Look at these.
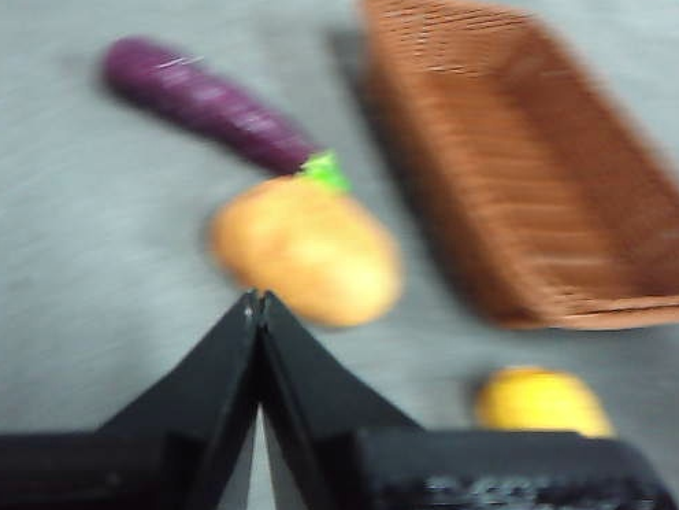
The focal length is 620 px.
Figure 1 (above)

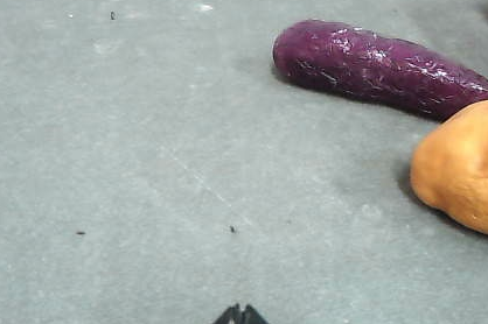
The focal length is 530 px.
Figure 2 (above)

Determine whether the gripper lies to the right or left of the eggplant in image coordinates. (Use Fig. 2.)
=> Left
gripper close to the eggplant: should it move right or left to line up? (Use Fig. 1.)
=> Left
